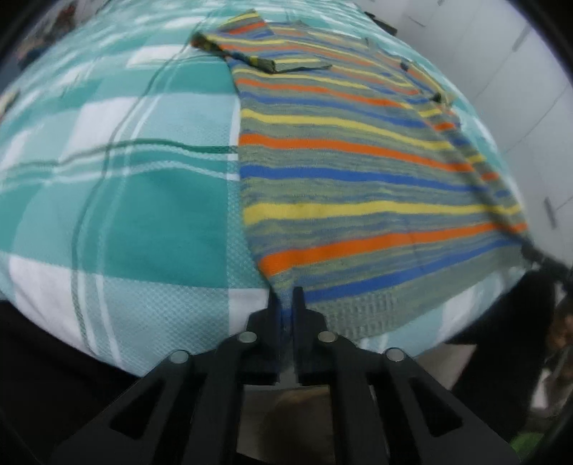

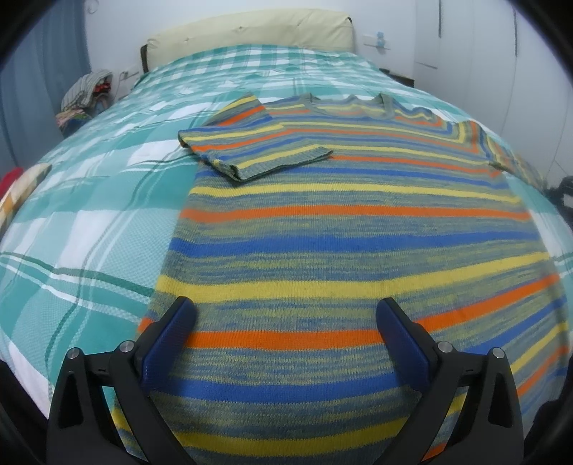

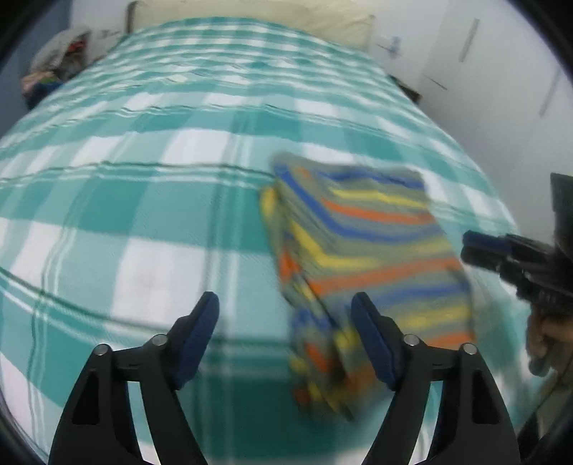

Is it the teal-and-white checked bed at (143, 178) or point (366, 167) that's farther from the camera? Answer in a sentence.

In terms of distance to the camera, between the teal-and-white checked bed at (143, 178) and point (366, 167) the larger belongs to point (366, 167).

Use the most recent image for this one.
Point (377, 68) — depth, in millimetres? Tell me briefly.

Along the camera's viewing axis, point (377, 68) is 896 mm out.

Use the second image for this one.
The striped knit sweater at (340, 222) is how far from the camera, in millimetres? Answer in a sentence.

The camera sees the striped knit sweater at (340, 222) at a depth of 133 mm.

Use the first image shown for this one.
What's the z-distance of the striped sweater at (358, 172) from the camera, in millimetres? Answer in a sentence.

The depth at the striped sweater at (358, 172) is 137 mm.

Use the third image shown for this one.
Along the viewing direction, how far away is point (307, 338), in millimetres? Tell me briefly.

The depth at point (307, 338) is 139 mm.

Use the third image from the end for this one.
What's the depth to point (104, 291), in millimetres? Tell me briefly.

The camera sees point (104, 291) at a depth of 80 mm.

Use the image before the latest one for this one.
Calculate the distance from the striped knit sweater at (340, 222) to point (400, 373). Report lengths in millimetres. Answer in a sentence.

The vector from the striped knit sweater at (340, 222) to point (400, 373) has a length of 93 mm.

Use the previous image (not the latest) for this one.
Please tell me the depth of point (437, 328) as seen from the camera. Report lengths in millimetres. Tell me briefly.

The picture puts point (437, 328) at a depth of 83 mm.

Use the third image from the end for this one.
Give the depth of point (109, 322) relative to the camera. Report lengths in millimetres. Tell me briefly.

The depth of point (109, 322) is 77 mm.

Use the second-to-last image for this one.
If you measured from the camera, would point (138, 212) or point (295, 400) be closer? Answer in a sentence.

Weighing point (138, 212) against point (295, 400) for camera distance, the nearer is point (295, 400).

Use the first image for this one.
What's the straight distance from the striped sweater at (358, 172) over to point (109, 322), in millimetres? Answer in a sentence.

The distance from the striped sweater at (358, 172) to point (109, 322) is 170 mm.

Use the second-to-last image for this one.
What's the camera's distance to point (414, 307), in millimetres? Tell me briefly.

The picture puts point (414, 307) at a depth of 92 mm.

